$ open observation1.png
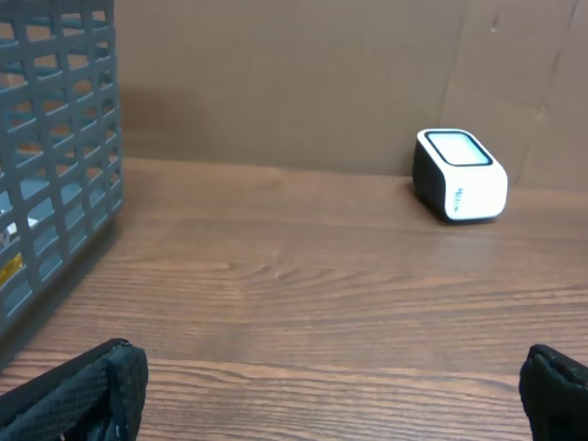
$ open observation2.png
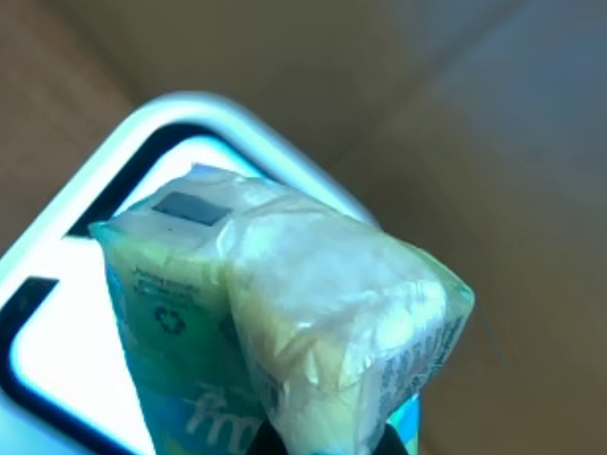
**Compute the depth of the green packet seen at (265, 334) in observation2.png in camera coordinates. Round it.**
0.08m

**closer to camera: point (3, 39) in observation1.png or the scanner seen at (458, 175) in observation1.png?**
point (3, 39) in observation1.png

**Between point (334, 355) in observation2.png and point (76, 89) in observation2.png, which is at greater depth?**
point (76, 89) in observation2.png

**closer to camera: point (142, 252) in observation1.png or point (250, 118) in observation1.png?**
point (142, 252) in observation1.png

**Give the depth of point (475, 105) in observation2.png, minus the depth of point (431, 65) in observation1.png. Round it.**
-0.35m

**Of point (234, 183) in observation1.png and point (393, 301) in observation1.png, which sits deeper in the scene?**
point (234, 183) in observation1.png

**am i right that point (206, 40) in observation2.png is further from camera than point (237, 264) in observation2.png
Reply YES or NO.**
YES

